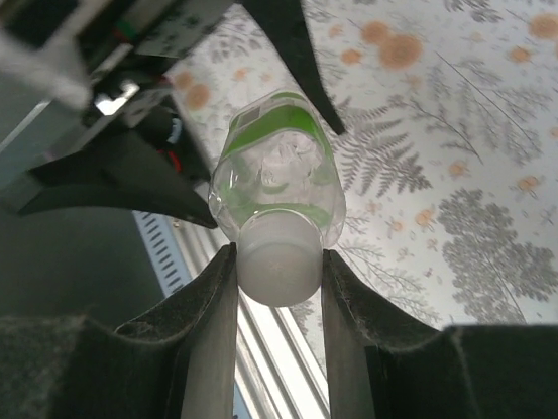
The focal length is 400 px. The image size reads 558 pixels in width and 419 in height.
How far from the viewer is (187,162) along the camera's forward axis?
0.508 metres

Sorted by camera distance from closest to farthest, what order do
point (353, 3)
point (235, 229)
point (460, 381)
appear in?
point (460, 381) → point (235, 229) → point (353, 3)

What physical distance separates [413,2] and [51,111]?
0.460 m

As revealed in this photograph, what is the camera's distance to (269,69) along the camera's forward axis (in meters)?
0.505

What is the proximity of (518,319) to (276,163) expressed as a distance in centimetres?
28.8

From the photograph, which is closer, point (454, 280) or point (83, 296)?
point (454, 280)

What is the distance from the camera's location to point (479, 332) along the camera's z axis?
0.111 ft

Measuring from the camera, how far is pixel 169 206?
21.8 centimetres

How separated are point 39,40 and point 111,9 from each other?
0.046m

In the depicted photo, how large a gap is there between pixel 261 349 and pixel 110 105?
31.3 centimetres

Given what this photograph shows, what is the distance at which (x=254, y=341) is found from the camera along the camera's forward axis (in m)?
0.424

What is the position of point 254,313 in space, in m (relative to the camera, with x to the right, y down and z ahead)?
(-0.026, 0.112, 0.432)

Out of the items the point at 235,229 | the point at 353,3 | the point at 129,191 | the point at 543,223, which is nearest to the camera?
the point at 235,229

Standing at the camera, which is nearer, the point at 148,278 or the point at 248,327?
the point at 248,327

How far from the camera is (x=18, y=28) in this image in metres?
0.087

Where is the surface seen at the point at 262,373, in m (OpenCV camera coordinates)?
(-0.017, 0.169, 0.412)

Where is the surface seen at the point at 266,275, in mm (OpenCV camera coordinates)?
(-4, 23, 141)

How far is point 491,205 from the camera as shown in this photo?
0.366m

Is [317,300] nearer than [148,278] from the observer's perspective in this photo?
Yes

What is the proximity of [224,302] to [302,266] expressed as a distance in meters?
0.053

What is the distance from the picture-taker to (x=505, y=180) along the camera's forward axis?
36.7cm

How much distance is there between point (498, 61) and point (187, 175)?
0.373 meters

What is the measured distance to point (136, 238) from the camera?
20.43 inches
